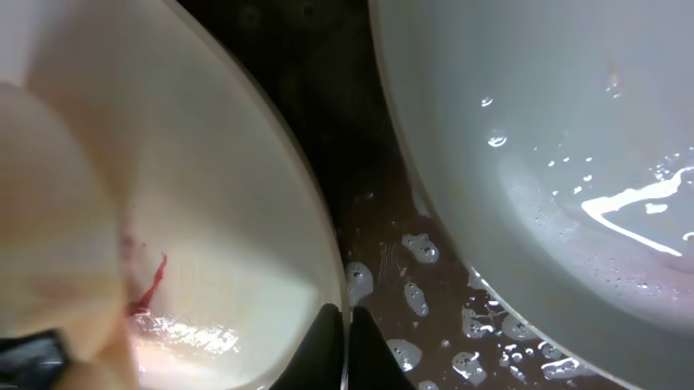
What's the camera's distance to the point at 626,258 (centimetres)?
8.6
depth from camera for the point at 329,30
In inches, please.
3.3
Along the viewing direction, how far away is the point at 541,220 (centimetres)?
8.8
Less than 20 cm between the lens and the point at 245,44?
yes
